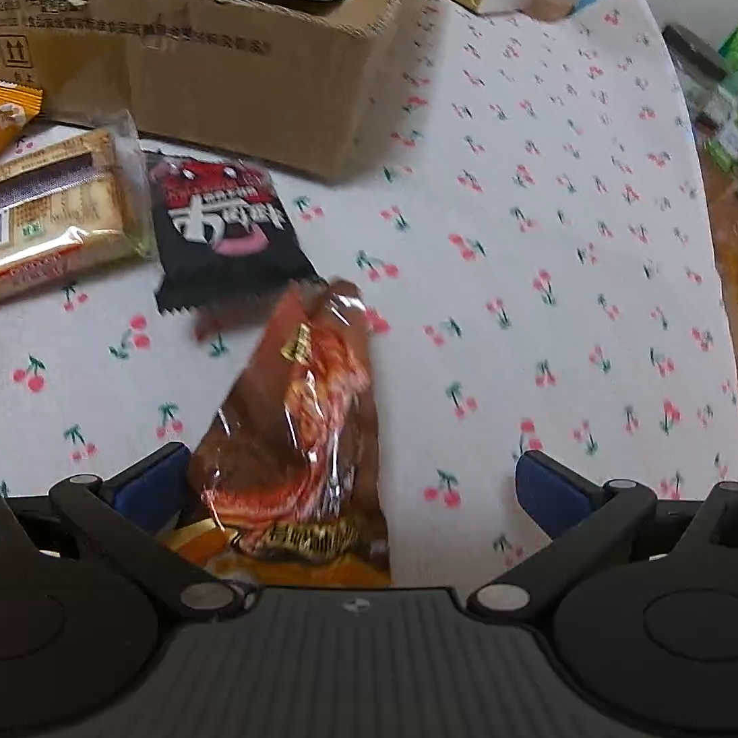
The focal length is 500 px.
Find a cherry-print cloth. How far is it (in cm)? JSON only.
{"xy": [521, 230], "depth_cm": 23.3}
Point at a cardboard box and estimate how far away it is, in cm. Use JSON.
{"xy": [247, 77], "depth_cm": 17.1}
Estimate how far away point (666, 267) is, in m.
0.249
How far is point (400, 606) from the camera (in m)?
0.056
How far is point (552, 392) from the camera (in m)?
0.193
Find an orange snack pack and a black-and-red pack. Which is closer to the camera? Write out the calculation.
Orange snack pack: at (281, 473), depth ≈ 13.3 cm
Black-and-red pack: at (225, 232), depth ≈ 16.4 cm
Compare the depths: 13.3 < 16.4
Closer: orange snack pack
